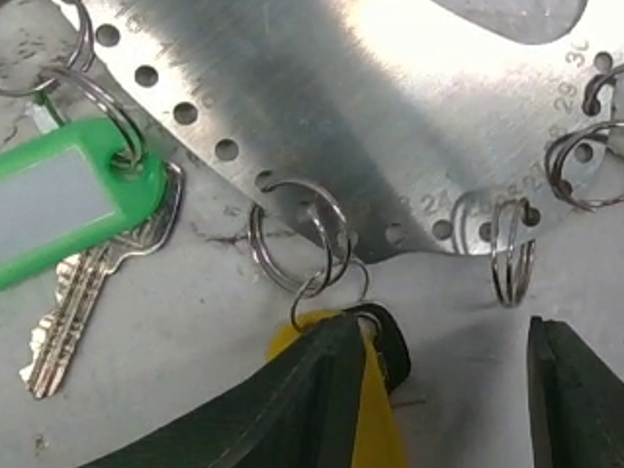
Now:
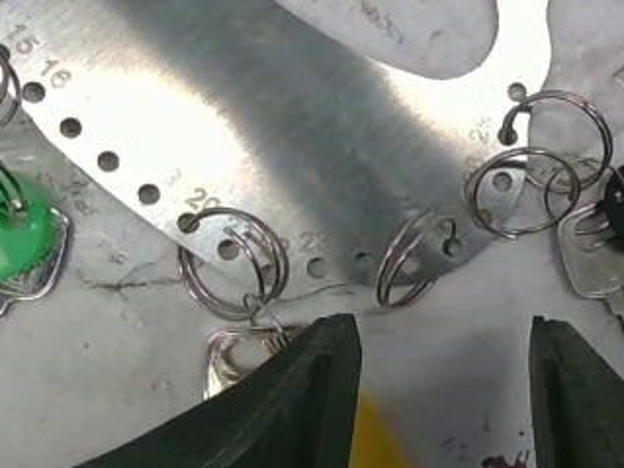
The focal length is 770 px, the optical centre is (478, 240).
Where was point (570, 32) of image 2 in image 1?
out of view
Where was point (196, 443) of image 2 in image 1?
on the gripper
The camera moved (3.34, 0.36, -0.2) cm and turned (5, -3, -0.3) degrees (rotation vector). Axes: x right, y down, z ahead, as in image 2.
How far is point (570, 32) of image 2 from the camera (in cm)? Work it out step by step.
Match in image 1: out of view, so can't triangulate
Depth ≈ 16.9 cm
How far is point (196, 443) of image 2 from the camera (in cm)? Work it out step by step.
Match in image 1: it moves with the camera, so can't triangulate
Depth ≈ 8.6 cm
